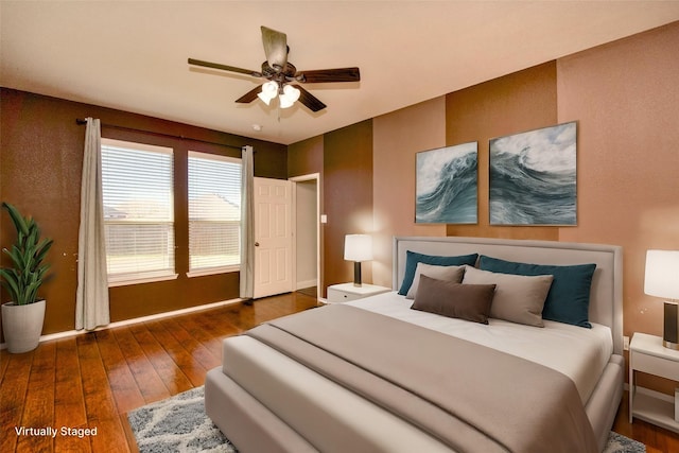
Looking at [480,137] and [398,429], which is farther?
[480,137]

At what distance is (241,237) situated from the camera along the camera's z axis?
4.88 meters

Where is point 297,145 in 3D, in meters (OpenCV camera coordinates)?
(-0.73, -1.40, 5.44)

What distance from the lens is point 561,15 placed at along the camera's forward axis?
2111 mm

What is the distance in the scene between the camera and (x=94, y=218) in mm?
3586

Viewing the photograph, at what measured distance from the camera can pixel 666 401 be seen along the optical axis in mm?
2178

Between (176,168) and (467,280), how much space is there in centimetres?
391

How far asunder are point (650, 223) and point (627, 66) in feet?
3.88

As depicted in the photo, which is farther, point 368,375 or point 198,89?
point 198,89

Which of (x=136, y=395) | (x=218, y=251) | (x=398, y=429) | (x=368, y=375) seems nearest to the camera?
(x=398, y=429)

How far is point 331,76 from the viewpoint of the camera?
2197mm

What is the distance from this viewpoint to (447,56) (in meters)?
2.62

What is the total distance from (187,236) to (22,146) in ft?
6.22

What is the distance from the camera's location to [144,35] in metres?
2.35

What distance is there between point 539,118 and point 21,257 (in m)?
5.08

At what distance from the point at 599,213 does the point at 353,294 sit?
240cm

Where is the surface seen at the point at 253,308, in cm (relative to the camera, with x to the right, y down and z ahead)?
(-129, 122, 465)

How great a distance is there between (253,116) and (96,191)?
203 centimetres

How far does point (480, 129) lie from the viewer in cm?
314

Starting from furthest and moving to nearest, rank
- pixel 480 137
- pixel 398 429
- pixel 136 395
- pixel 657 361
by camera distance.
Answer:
pixel 480 137 > pixel 136 395 > pixel 657 361 > pixel 398 429

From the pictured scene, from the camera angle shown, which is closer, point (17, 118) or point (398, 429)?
point (398, 429)

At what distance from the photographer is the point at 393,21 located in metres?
2.18

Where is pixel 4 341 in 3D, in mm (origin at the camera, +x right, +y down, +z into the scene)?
(-3367, 1153, 3146)
